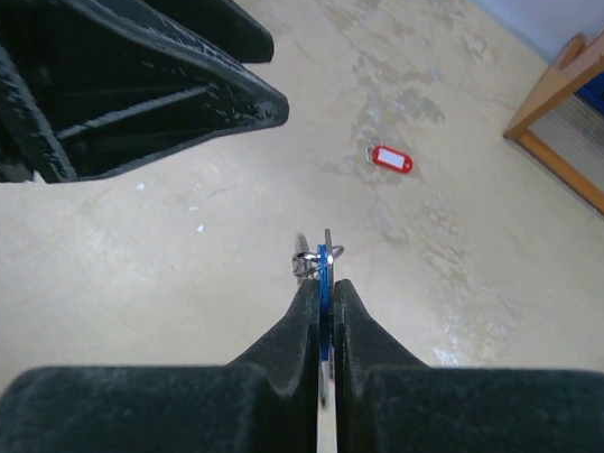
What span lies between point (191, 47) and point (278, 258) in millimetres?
316

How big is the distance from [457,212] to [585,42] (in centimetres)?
30.2

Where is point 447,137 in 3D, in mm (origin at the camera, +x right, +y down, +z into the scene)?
(173, -106, 514)

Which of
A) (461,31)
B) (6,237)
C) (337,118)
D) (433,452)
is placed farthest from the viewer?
(461,31)

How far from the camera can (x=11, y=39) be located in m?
0.115

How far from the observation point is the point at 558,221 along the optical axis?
1.651 ft

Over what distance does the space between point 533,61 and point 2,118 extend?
2.052 feet

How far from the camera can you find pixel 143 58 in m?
0.134

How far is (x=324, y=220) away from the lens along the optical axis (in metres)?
0.459

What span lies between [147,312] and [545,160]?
1.543 ft

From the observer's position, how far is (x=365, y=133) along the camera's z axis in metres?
0.498

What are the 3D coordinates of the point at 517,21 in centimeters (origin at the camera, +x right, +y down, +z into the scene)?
(29.7, -28.3, 59.3)

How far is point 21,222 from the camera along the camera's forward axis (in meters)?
0.416

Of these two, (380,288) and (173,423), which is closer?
(173,423)

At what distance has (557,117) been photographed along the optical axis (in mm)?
551

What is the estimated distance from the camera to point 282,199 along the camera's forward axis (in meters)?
0.460

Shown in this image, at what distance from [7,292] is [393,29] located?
50.5 centimetres

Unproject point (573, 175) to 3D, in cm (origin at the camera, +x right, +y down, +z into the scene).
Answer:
(32.6, -6.2, 50.7)

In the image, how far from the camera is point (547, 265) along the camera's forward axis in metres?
0.483

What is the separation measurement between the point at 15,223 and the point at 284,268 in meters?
0.248

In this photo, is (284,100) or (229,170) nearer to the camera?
(284,100)

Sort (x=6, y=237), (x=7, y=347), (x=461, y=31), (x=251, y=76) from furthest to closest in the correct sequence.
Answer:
1. (x=461, y=31)
2. (x=6, y=237)
3. (x=7, y=347)
4. (x=251, y=76)

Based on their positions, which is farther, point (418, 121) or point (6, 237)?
point (418, 121)
